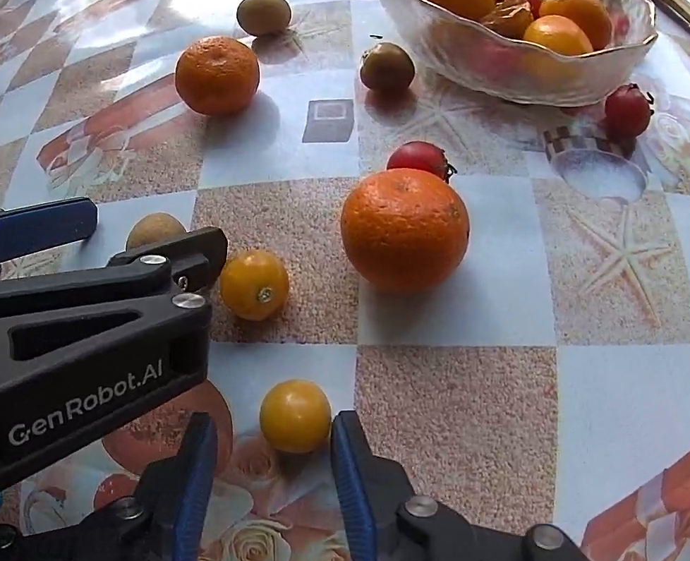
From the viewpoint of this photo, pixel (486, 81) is 14.8 centimeters away.
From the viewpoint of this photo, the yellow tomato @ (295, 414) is 11.4 centimeters away.
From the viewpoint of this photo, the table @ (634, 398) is 11.8 centimeters away.
